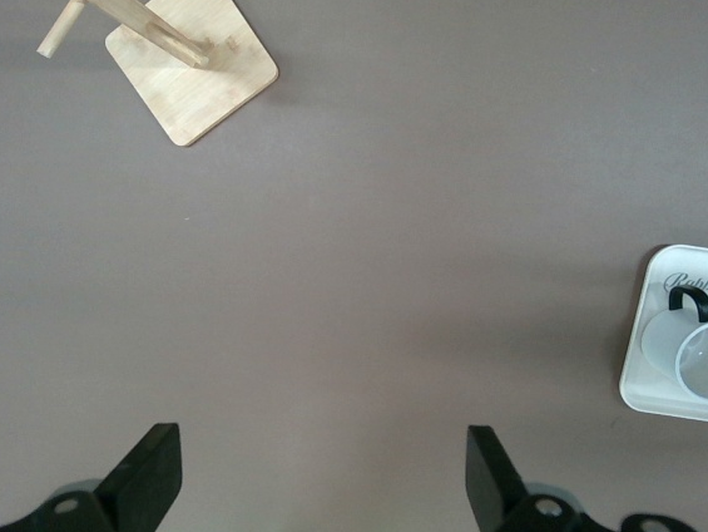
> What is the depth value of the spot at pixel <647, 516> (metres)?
0.101
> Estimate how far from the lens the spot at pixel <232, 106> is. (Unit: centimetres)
60.0
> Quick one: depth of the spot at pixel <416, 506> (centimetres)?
67.6
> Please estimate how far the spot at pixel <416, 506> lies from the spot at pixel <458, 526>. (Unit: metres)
0.065
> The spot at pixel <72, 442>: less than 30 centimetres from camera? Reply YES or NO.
NO
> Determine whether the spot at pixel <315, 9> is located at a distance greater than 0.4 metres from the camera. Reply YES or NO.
YES
